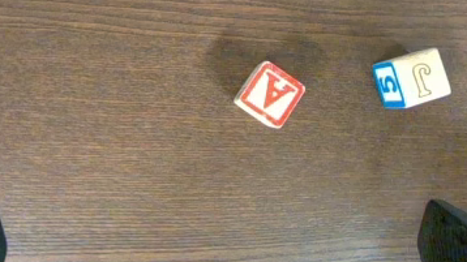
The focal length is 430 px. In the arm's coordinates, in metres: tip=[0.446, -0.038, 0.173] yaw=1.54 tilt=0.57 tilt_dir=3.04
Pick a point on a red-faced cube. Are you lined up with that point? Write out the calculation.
Red-faced cube: at (270, 94)
Spot straight below the gripper: (198, 160)
Offset right in the image ≈ 0.041 m
Offset up in the image ≈ 0.041 m
Image right, in the arm's axes = (cos(yaw), sin(yaw)) = (cos(1.54), sin(1.54)) = (0.031, 1.000)
Image up, in the arm's axes = (-sin(yaw), cos(yaw)) = (-1.000, 0.031)
Move = offset right × image right + offset up × image up = 0.041 × (0.031, 1.000) + 0.041 × (-1.000, 0.031) = (-0.040, 0.042) m
Goal = tip + move = (0.446, -0.038) + (-0.040, 0.042) = (0.406, 0.004) m
Distance to move = √((-0.040)² + 0.042²) = 0.058 m
Lined up (within 0.02 m)? 0.058 ≥ 0.02, so no
